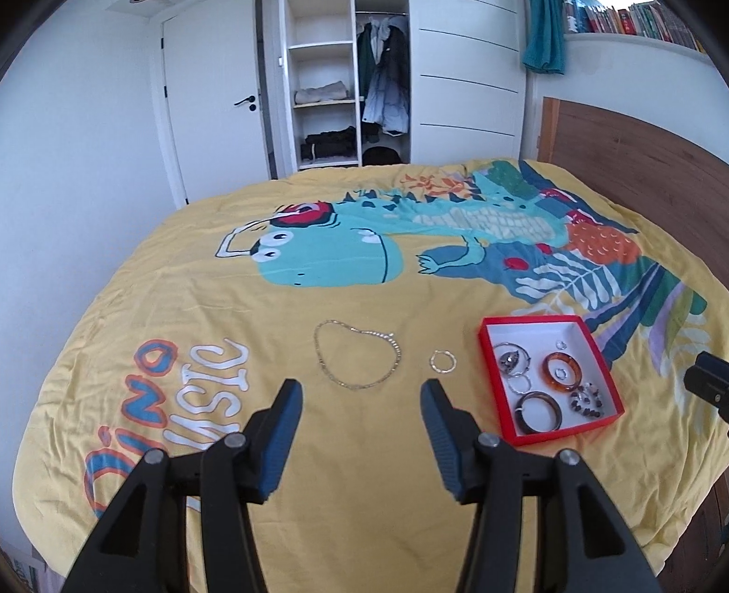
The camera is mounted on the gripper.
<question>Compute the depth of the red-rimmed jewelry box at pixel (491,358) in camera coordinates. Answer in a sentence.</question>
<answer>From the viewpoint of this photo, the red-rimmed jewelry box at pixel (491,358) is 38.0 cm away.</answer>
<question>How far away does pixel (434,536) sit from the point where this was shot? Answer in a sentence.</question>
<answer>The depth of pixel (434,536) is 21.7 cm.</answer>
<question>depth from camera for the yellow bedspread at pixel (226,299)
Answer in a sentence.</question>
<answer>The yellow bedspread at pixel (226,299) is at a depth of 52.8 cm.</answer>
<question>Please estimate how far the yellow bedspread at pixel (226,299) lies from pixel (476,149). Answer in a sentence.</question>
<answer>A straight line from the yellow bedspread at pixel (226,299) to pixel (476,149) would be 161.1 cm long.</answer>
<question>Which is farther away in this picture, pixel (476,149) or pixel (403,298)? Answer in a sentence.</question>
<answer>Seen from the camera, of pixel (476,149) and pixel (403,298) the further one is pixel (476,149).</answer>
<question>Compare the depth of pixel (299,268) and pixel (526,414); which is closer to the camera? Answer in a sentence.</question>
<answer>Measured from the camera, the closer of pixel (299,268) and pixel (526,414) is pixel (526,414).</answer>
